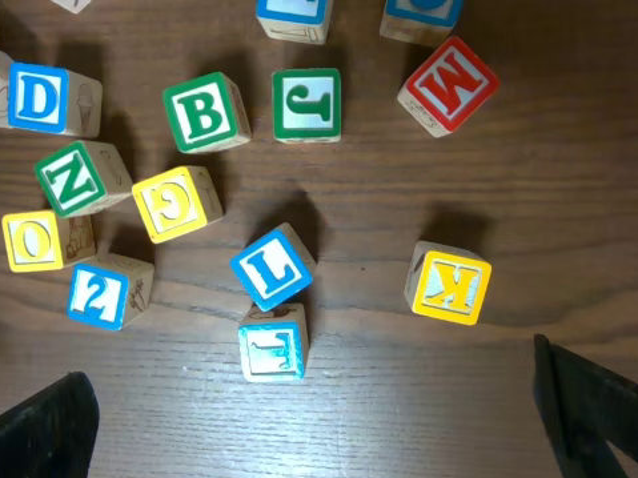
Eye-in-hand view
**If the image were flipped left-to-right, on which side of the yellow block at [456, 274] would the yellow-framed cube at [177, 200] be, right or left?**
right

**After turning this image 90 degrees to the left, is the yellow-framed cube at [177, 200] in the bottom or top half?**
bottom

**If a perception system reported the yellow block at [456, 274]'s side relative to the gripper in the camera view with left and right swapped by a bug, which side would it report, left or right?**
left

